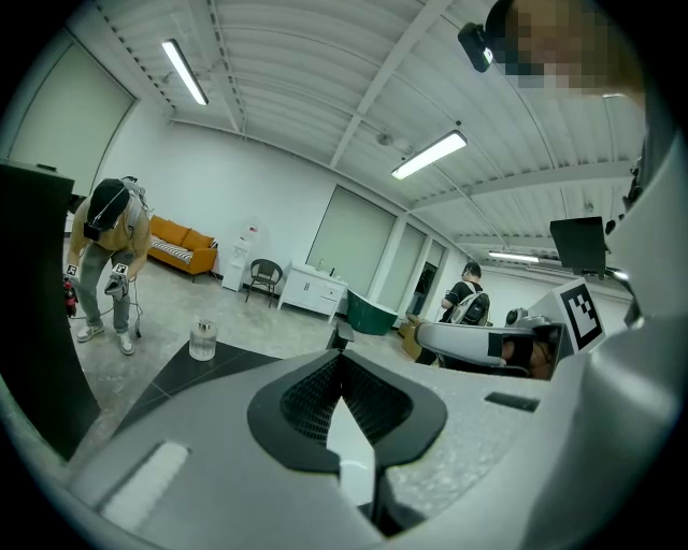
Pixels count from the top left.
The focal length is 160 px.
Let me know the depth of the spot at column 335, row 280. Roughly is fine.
approximately 279 cm
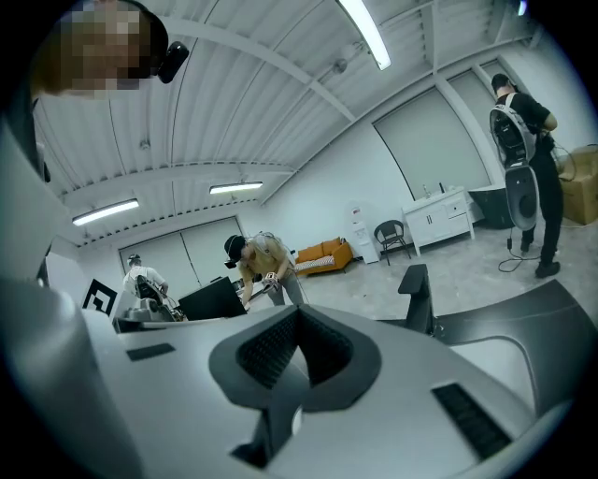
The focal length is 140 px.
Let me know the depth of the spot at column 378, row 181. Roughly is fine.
approximately 247 cm
